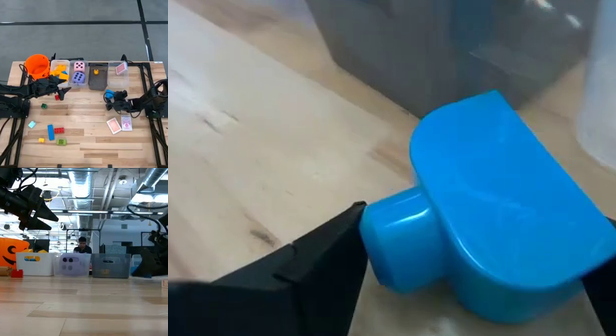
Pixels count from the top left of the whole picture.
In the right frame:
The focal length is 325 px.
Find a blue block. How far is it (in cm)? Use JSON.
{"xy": [496, 207], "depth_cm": 8.1}
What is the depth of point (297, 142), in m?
0.152
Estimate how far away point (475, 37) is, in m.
0.112
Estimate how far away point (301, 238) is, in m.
0.078
